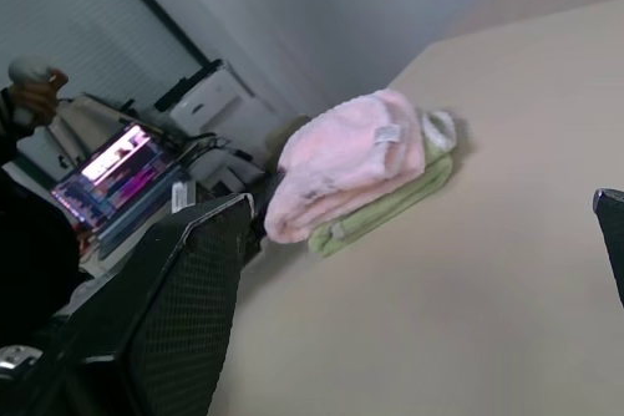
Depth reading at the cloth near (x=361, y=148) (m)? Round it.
0.45
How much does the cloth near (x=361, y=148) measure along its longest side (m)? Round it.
0.16
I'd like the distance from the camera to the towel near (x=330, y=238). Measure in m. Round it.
0.49
